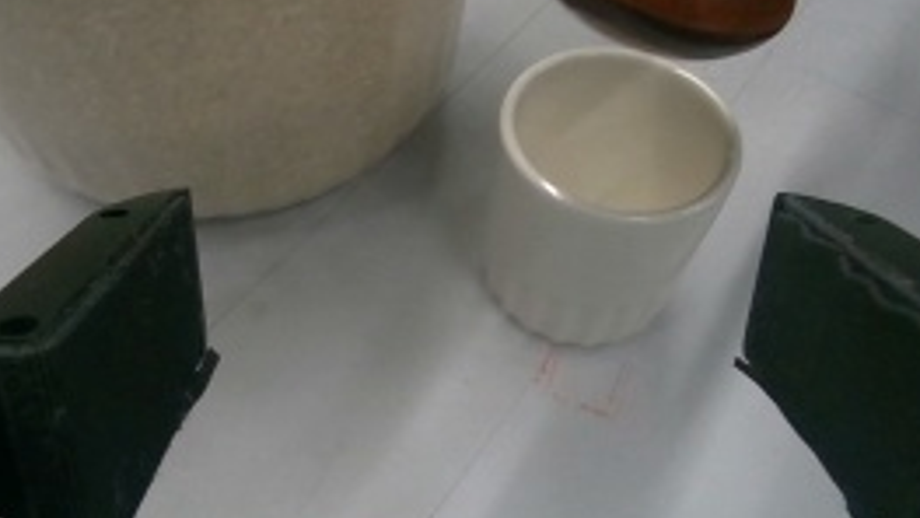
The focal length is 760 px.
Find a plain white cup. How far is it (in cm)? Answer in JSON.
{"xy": [613, 176], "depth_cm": 24.1}
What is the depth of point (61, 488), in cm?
7.4
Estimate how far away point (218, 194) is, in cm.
23.7
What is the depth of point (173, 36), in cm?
17.7
